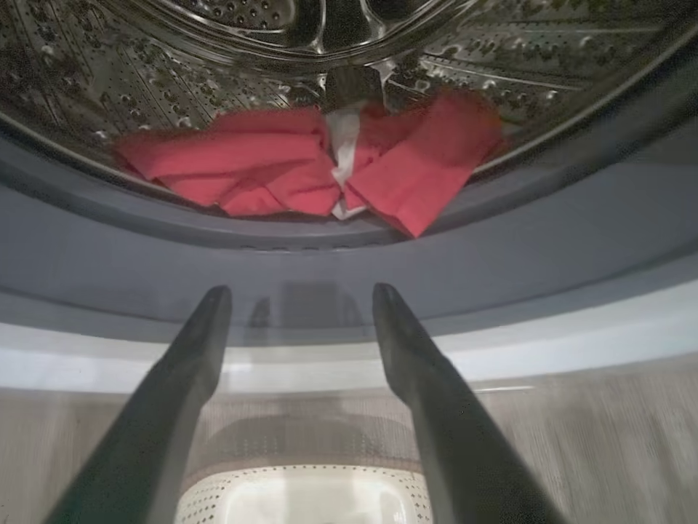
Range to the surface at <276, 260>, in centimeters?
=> The camera is 20.0 centimeters from the surface at <276, 260>.
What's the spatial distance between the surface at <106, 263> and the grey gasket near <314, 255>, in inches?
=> It comes to 4.5 inches.
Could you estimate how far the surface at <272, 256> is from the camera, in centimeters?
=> Estimated at 20.2 centimeters.
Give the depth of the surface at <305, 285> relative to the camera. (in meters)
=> 0.194 meters or so.
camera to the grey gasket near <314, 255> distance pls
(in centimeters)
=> Roughly 20.1 centimeters from the viewpoint.
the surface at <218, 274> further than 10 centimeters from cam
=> yes
